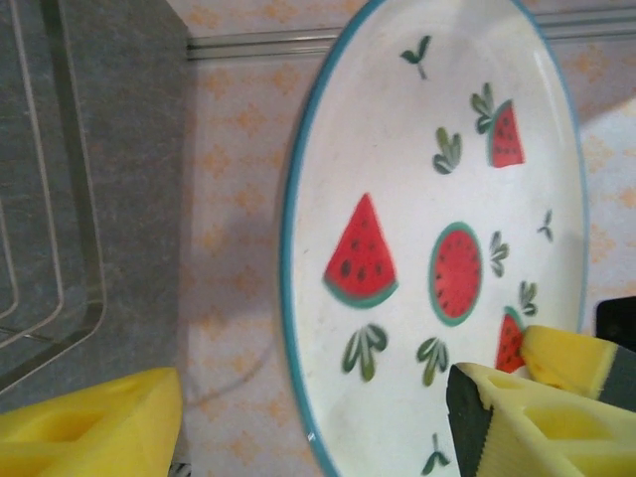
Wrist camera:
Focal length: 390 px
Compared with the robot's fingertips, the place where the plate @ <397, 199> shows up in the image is higher.
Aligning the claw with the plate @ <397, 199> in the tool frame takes 0.03 metres right and 0.03 metres up.
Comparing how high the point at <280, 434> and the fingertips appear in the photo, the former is lower.
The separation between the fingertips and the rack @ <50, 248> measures 0.38 metres.
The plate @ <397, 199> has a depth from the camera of 0.13 metres.
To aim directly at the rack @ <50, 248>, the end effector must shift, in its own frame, down.
